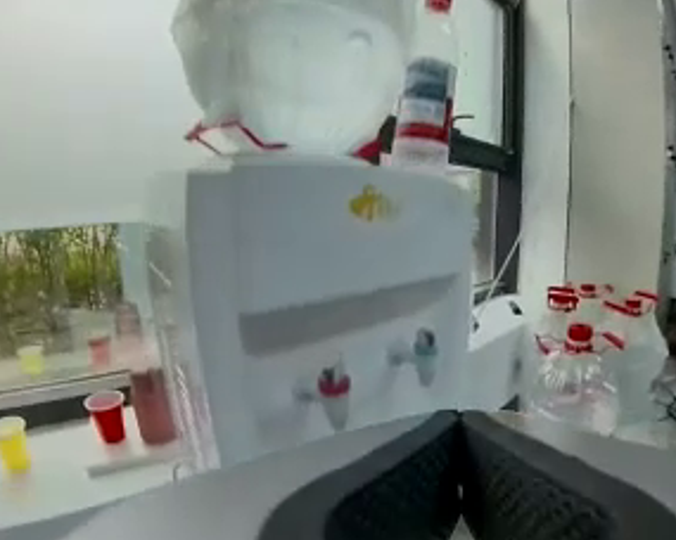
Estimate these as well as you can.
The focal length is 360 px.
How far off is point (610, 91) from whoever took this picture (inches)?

43.2 in

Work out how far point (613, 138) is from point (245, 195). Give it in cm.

155.2 cm

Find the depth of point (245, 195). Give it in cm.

24.2 cm

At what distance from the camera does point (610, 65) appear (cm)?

107.3 cm

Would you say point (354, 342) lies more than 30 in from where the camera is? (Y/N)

N

